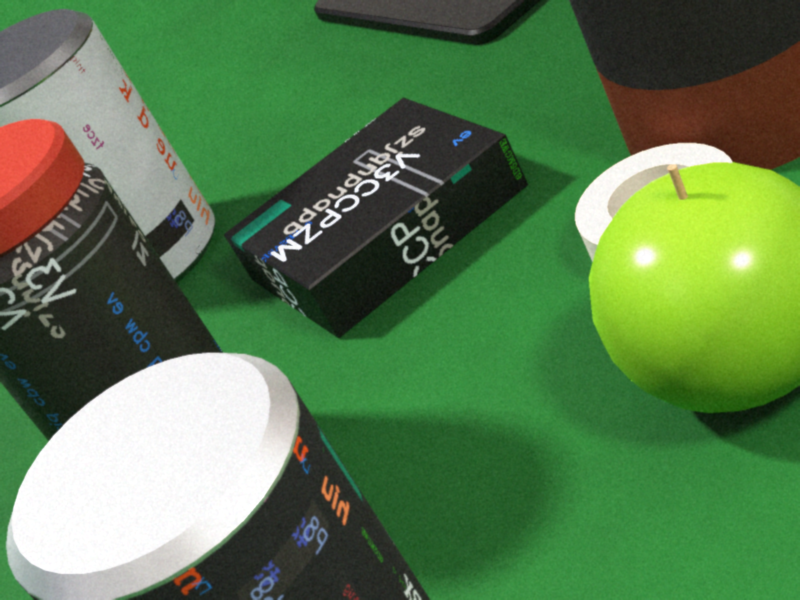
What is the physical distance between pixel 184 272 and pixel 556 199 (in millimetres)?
165

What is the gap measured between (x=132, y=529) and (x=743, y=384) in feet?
0.565

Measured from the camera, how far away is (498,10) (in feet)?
2.047

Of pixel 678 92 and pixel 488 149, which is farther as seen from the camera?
pixel 488 149

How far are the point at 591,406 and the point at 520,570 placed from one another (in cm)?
6.2

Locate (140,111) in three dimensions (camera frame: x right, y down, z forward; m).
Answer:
(-0.106, -0.077, 0.553)

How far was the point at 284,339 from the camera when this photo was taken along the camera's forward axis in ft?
1.666

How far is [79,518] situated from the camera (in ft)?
0.865

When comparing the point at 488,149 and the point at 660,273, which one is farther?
the point at 488,149

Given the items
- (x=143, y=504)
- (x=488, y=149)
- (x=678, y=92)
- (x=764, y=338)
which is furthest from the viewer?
(x=488, y=149)

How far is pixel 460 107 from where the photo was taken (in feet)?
1.925

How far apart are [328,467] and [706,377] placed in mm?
124

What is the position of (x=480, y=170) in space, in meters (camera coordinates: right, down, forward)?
(0.030, -0.048, 0.502)

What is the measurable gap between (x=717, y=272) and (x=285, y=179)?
0.295m

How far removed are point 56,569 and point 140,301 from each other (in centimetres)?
15.7

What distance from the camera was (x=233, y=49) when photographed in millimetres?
745

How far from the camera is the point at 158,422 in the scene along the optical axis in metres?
0.277

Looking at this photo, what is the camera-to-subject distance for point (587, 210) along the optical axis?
0.455m

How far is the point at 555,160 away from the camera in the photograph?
523mm

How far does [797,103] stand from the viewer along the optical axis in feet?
1.475

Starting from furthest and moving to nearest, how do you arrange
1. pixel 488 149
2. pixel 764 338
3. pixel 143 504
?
pixel 488 149 > pixel 764 338 > pixel 143 504

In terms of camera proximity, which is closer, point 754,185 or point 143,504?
point 143,504

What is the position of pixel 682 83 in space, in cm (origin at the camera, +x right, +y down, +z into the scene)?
(9.3, -7.1, 44.6)
